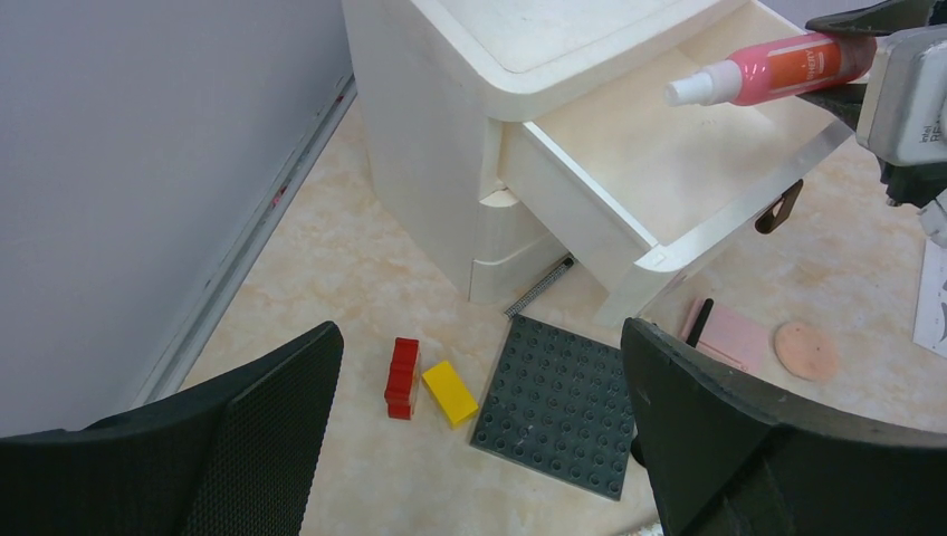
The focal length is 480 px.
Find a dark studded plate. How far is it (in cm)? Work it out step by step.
Location: (570, 402)
Edges: (543, 472), (590, 340)
Size in pixels = √((590 − 543)² + (472 − 340)²) = 140 px
Physical size ≈ 12.5 cm
Depth = focal length × physical size ÷ size in pixels = 480 × 12.5 ÷ 140 = 42.9 cm
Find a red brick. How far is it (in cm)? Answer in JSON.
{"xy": [401, 376], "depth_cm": 36.1}
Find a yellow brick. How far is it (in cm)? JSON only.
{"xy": [449, 392], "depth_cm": 40.0}
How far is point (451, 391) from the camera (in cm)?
40.1
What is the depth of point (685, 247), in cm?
24.5
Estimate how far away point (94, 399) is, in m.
0.408
